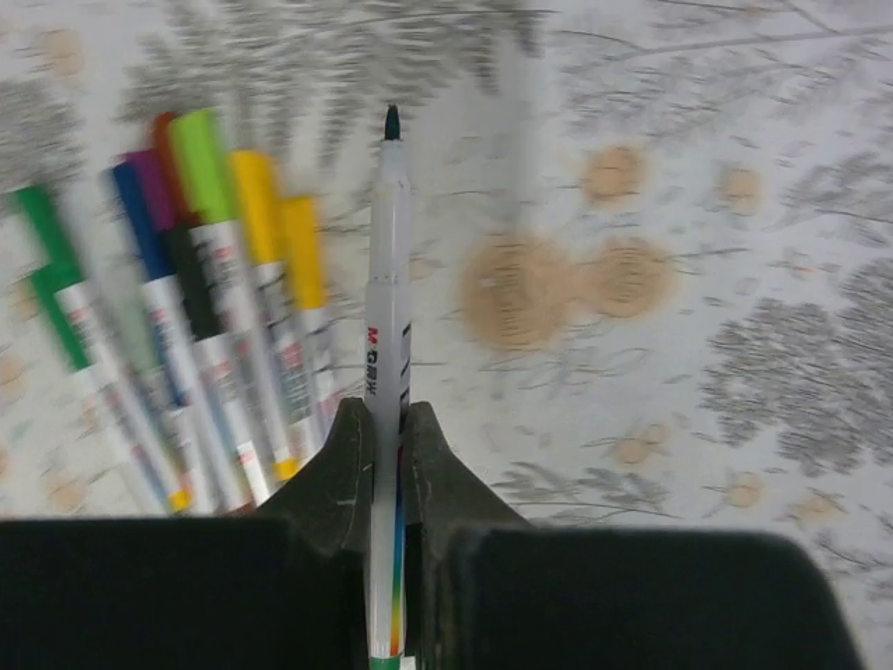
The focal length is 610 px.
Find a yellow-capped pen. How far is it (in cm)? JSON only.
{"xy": [256, 184], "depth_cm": 21.9}
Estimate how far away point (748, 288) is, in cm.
22.1
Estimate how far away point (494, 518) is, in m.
0.079
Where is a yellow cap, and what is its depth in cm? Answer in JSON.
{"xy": [300, 237], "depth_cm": 21.9}
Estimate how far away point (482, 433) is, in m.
0.240
